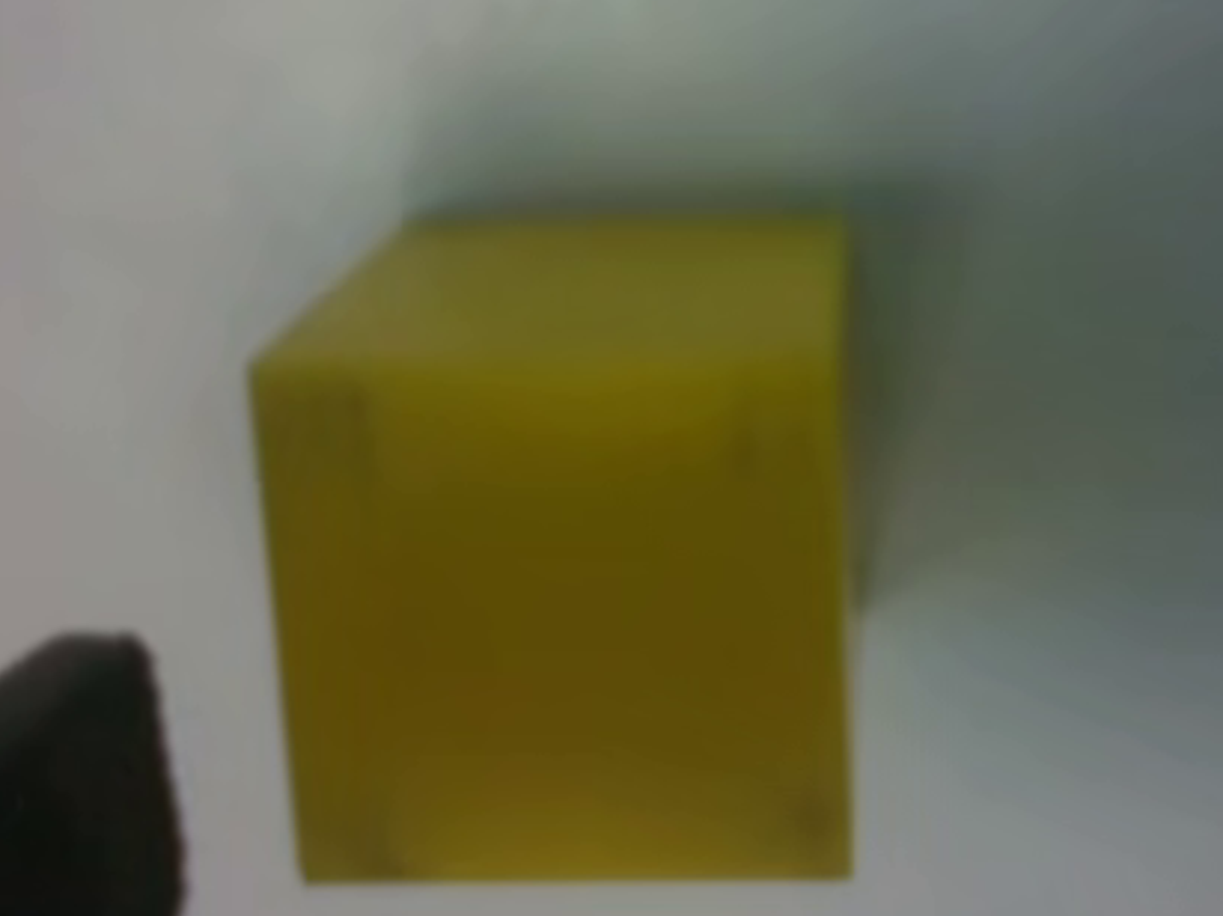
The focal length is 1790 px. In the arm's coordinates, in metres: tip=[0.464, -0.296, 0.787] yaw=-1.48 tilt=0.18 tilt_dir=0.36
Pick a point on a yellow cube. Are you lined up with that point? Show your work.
Yellow cube: at (560, 554)
Going straight down, the gripper lands at: (846, 692)
Error right in the image ≈ -0.019 m
Error up in the image ≈ 0.010 m
Image right, in the arm's axes = (cos(yaw), sin(yaw)) = (cos(-1.48), sin(-1.48)) = (0.091, -0.996)
Image up, in the arm's axes = (-sin(yaw), cos(yaw)) = (0.996, 0.091)
Move = error right × image right + error up × image up = -0.019 × (0.091, -0.996) + 0.010 × (0.996, 0.091) = (0.008, 0.020) m
Goal = tip + move = (0.464, -0.296) + (0.008, 0.020) = (0.472, -0.276) m
Length of the move = √(0.008² + 0.020²) = 0.022 m
Lined up (within 0.02 m)? 0.022 ≥ 0.02, so no
